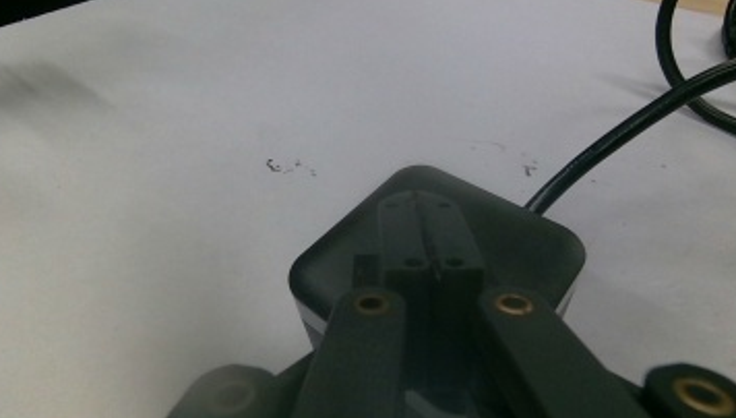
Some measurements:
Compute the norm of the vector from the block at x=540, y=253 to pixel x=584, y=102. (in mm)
175
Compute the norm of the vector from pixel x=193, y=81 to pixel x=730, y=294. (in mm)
316
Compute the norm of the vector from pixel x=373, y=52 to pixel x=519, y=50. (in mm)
99
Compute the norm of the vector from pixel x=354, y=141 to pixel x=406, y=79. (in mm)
68
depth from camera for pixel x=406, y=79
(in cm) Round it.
29
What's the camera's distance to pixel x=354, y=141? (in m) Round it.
0.25
